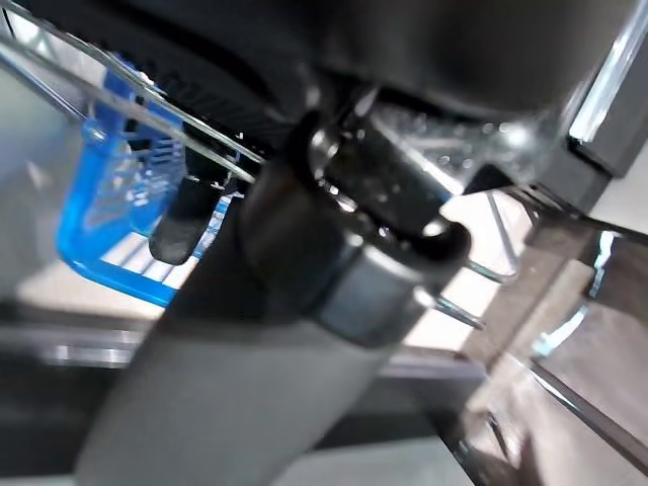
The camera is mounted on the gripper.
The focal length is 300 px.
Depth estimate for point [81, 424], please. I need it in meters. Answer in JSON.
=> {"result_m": 0.508}
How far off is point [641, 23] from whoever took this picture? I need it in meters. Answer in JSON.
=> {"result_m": 0.554}
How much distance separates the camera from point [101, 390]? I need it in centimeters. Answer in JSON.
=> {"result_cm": 49.7}
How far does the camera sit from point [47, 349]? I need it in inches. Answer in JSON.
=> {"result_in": 17.5}
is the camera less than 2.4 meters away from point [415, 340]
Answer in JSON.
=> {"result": true}
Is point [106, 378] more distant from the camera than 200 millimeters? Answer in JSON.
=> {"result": true}
